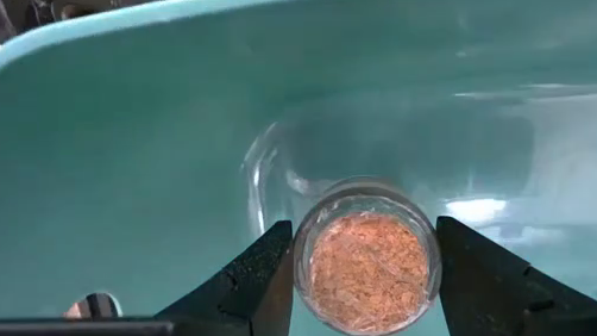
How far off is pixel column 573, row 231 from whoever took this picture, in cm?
Estimated at 14.8 cm.
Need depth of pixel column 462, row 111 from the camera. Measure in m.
I'd say 0.150 m.
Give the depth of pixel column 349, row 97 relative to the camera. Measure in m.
Maybe 0.156 m.
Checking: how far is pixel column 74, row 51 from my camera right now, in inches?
Estimated at 2.9 in.
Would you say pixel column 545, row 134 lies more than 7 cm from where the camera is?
yes
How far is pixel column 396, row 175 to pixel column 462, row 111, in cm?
~3.7 cm
